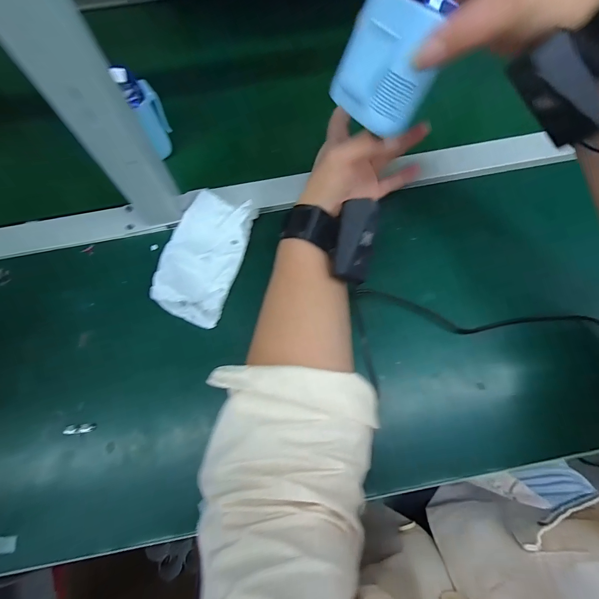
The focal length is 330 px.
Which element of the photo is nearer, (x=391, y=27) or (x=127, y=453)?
(x=391, y=27)

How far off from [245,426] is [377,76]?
25.6 centimetres

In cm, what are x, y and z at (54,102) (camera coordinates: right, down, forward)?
(-16.9, -13.6, 23.0)

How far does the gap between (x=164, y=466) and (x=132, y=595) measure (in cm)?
64.9

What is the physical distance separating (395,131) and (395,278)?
13.8 centimetres

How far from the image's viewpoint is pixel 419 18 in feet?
0.684

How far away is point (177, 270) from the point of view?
34.0 cm

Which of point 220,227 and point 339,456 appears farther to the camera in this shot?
point 220,227

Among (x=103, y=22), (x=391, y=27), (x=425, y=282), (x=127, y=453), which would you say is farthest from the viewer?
(x=103, y=22)

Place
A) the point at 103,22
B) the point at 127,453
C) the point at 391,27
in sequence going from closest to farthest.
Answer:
the point at 391,27
the point at 127,453
the point at 103,22

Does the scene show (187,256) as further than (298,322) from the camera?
Yes

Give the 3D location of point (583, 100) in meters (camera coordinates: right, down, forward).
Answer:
(0.177, -0.124, 0.207)

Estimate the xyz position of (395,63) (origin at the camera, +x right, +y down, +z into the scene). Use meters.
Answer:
(0.065, -0.160, 0.226)

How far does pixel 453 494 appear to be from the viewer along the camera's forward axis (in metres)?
0.347

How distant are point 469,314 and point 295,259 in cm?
18.7

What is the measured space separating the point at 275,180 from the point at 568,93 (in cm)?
26.7

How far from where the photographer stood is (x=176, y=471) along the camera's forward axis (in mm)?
312

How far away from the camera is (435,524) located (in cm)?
26.4

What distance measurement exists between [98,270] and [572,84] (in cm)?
53.6

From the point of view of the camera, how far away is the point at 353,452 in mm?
239

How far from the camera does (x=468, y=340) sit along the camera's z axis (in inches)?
12.84

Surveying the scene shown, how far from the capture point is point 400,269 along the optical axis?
13.43 inches

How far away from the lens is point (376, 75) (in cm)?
23.4
